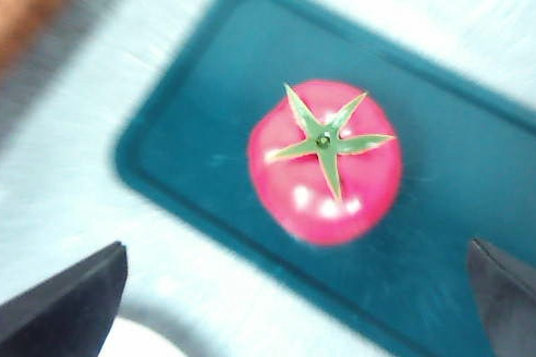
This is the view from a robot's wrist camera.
Is the tray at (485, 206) less than 42 centimeters from where the fingers end?
yep
Which side of the fingers is the tomato on, and how far over (centimeters)? Tell me briefly.
About 1.1 centimeters right.
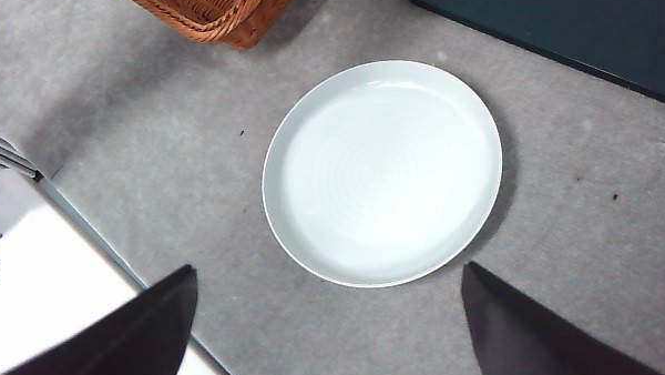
Is the plate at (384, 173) less than 40 centimeters from where the fingers end?
yep
